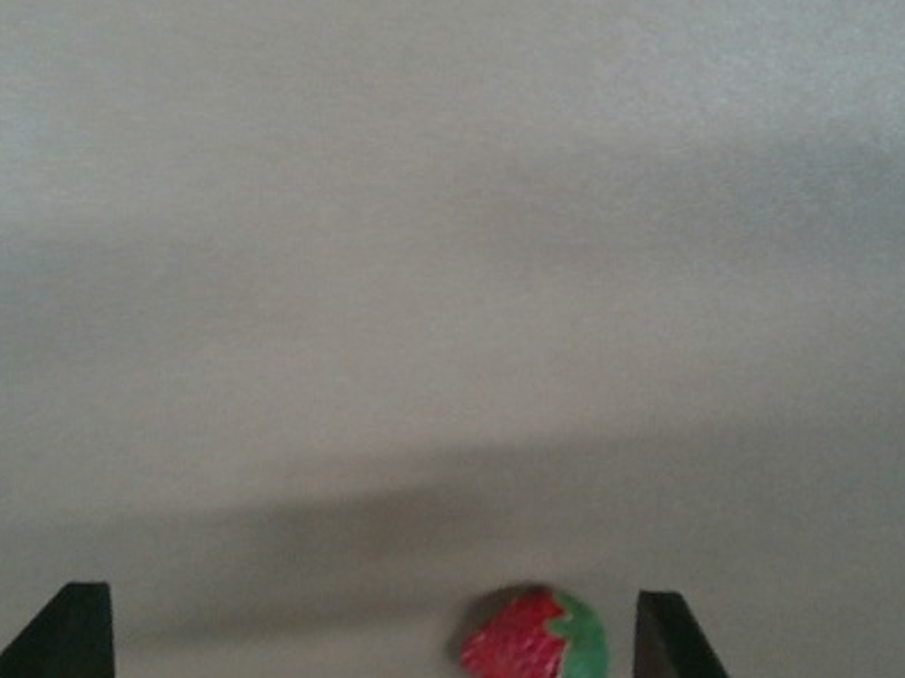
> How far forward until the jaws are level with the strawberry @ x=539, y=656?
4.9 cm
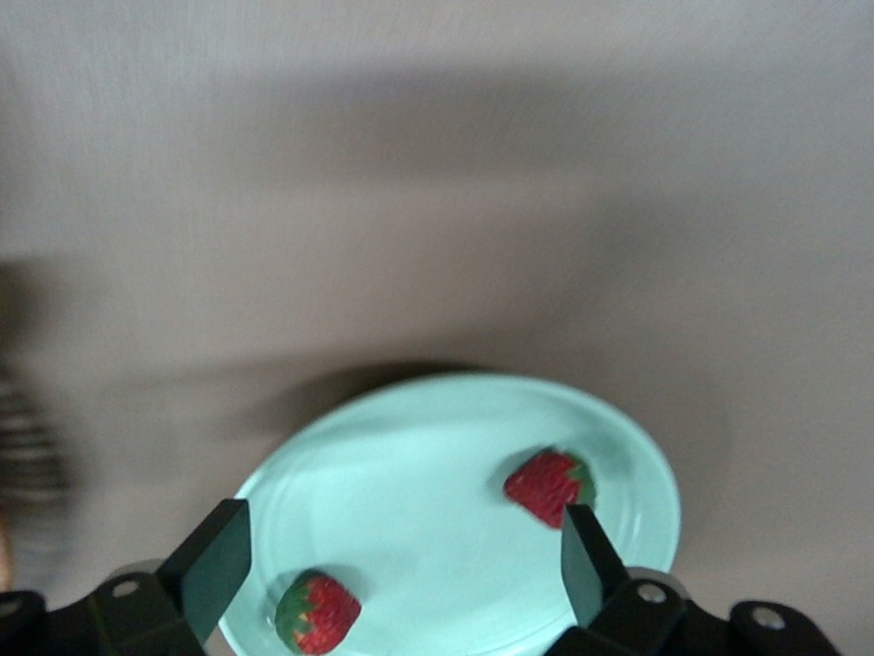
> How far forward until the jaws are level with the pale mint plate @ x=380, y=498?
6.3 cm
